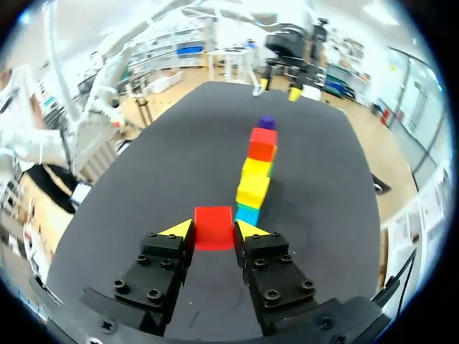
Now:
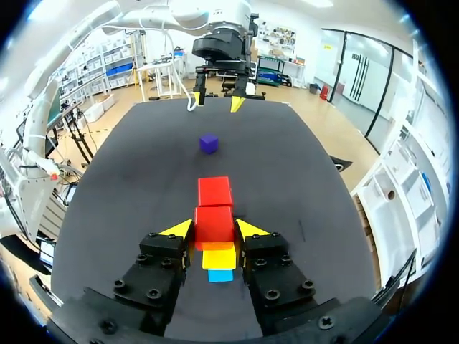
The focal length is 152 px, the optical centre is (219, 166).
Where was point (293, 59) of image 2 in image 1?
[360, 73]
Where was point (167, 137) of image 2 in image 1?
[231, 112]
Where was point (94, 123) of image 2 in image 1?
[158, 94]
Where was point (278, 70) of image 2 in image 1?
[345, 82]
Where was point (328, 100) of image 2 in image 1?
[387, 126]
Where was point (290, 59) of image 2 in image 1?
[357, 73]
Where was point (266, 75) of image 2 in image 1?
[333, 85]
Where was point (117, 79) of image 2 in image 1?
[187, 59]
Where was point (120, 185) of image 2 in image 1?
[182, 138]
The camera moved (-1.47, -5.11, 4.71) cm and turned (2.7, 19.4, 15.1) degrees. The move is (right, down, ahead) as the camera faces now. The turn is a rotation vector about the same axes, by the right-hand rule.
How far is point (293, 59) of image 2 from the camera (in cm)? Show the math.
Same point in image 1: (360, 73)
Lens distortion: too large to triangulate
Depth ≈ 319.1 cm
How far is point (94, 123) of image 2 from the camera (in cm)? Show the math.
Same point in image 1: (158, 94)
Lens distortion: too large to triangulate
Depth ≈ 202.1 cm
